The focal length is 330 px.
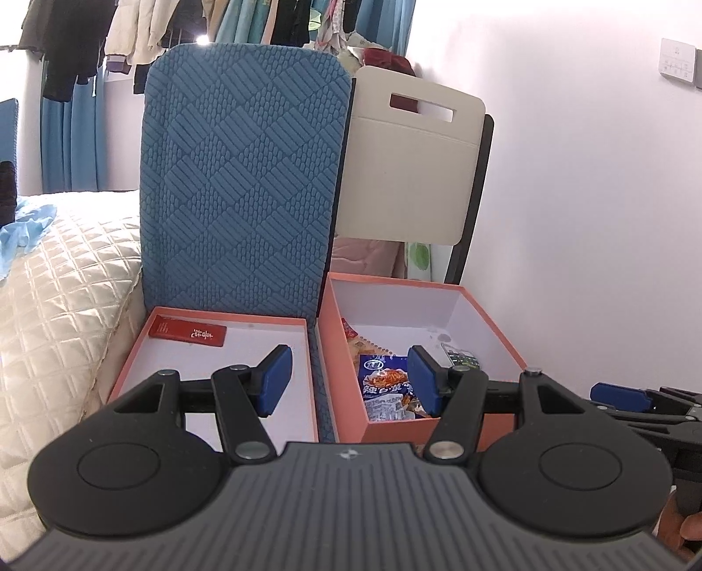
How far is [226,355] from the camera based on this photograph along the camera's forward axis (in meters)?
0.54

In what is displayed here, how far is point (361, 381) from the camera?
52.0 cm

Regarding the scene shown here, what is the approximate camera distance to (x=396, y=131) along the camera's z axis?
0.57 m

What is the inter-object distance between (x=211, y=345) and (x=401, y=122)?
21.26 inches

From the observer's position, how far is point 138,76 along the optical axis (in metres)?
1.19

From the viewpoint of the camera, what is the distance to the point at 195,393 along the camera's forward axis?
0.09 m

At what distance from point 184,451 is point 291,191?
1.684 feet

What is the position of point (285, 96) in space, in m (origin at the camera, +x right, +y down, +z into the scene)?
(-0.103, -0.286, 0.461)

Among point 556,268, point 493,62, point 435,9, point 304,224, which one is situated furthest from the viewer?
point 435,9

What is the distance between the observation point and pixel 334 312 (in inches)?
20.08

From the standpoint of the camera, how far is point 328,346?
1.755 feet

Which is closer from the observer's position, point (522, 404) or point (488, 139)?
point (522, 404)

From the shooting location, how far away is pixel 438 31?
1078 mm

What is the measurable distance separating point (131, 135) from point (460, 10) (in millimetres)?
2096

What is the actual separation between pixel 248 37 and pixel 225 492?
142.3 cm

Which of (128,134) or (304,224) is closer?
(304,224)

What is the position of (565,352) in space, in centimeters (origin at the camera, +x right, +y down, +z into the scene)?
(48.3, 17.2, 60.6)

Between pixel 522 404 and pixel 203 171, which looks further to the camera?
pixel 203 171

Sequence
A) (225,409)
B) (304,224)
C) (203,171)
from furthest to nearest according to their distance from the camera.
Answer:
(304,224)
(203,171)
(225,409)

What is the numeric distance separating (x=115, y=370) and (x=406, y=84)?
70.0 centimetres

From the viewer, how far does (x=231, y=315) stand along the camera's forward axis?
1.955 feet

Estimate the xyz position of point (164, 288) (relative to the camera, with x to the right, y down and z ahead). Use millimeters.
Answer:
(-353, 24, 556)

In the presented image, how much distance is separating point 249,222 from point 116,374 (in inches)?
13.38
